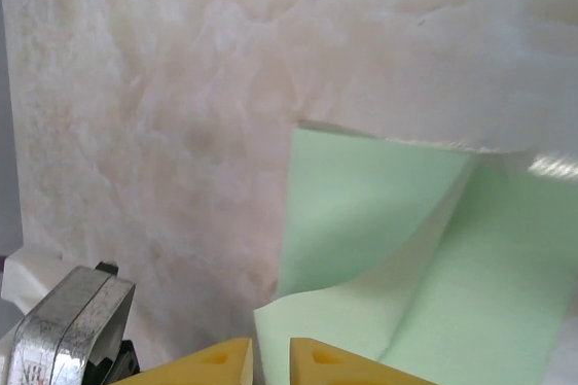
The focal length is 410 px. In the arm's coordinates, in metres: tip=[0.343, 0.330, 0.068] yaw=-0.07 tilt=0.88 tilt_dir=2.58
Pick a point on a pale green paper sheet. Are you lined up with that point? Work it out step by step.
Pale green paper sheet: pixel (476, 333)
Spot straight below the gripper: (398, 301)
Offset right in the image ≈ 0.024 m
Offset up in the image ≈ -0.003 m
Image right, in the arm's axes = (cos(yaw), sin(yaw)) = (cos(-0.07), sin(-0.07)) = (0.998, -0.070)
Image up, in the arm's axes = (-sin(yaw), cos(yaw)) = (0.070, 0.998)
Move = offset right × image right + offset up × image up = 0.024 × (0.998, -0.070) + (-0.003) × (0.070, 0.998) = (0.024, -0.005) m
Target = tip + move = (0.343, 0.330) + (0.024, -0.005) = (0.367, 0.325) m
Length of the move = √(0.024² + (-0.005)²) = 0.025 m
Lined up (within 0.02 m)? 0.025 ≥ 0.02, so no
